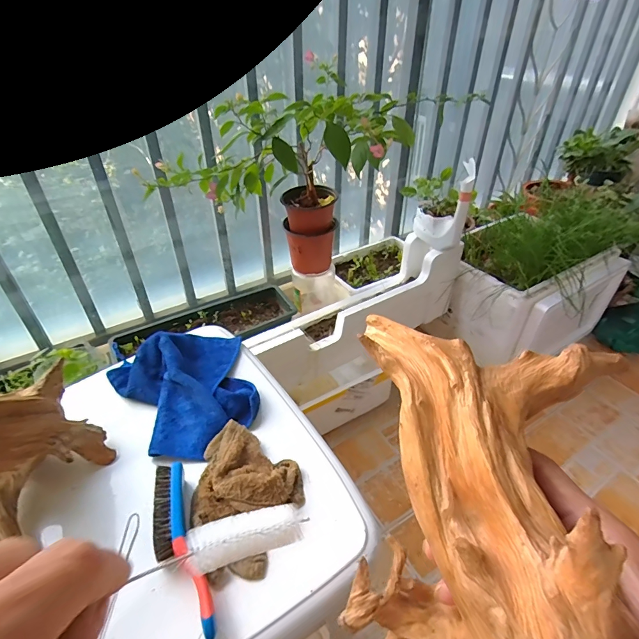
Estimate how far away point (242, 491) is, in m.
0.384
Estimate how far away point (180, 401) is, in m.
0.484
